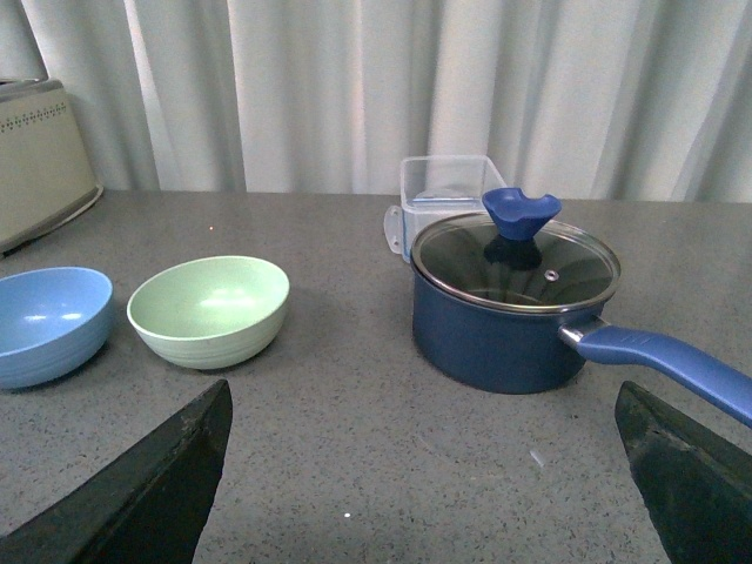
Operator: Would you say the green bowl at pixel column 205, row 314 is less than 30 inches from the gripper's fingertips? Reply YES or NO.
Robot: YES
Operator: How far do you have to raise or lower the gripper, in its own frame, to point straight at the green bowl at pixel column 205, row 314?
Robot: 6.9 inches down
